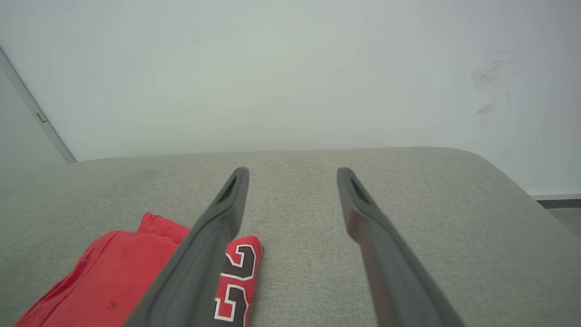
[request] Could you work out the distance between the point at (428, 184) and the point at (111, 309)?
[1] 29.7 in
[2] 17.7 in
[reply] 2
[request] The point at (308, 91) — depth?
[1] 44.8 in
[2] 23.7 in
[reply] 2
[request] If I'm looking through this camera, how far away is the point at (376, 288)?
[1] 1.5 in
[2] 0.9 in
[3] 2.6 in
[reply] 3
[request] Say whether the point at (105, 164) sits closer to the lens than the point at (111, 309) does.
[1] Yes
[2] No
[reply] 2
